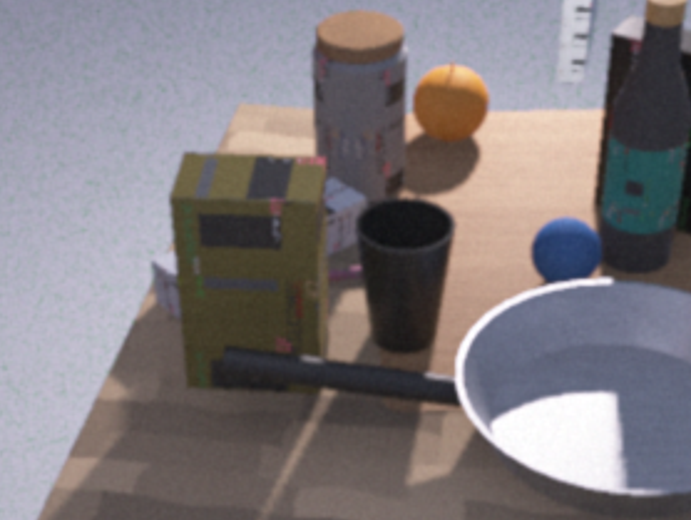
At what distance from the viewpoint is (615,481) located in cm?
106.1

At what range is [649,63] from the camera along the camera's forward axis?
3.884ft

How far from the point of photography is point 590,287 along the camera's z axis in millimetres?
1185

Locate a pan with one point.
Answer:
[597, 394]

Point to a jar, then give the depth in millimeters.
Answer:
(361, 100), 1300 millimeters

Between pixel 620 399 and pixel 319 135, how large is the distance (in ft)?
1.221

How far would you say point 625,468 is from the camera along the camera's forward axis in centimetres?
107.1

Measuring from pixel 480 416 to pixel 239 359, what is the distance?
0.176 m

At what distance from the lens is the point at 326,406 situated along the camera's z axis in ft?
3.731

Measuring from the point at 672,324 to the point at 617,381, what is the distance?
0.220 ft

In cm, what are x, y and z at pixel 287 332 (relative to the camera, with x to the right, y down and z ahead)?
(-4.3, 5.2, 111.7)

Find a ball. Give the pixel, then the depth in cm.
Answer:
(565, 252), 122.1 cm

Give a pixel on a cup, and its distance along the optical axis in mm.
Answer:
(403, 277), 1136 mm

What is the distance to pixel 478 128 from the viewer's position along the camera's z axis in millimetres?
1436

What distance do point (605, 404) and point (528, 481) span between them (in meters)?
0.111

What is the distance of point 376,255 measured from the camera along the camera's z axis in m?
1.132

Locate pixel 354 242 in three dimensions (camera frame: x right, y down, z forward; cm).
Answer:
(0.7, -1.5, 131.5)

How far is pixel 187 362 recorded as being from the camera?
1141 millimetres
